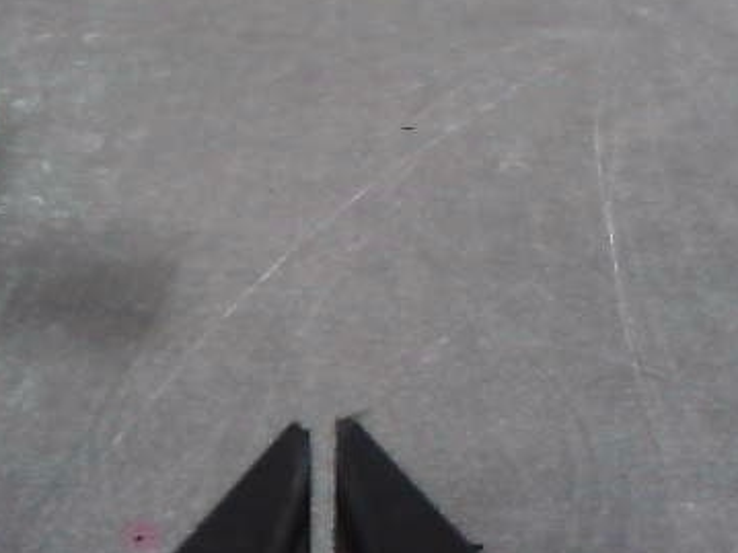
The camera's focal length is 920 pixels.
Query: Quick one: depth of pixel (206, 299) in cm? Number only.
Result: 33.2
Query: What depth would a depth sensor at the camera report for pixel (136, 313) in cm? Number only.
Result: 32.2
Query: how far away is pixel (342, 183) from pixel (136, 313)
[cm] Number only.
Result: 12.0
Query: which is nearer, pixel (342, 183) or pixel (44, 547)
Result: pixel (44, 547)
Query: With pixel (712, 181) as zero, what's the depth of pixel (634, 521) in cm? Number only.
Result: -16.4
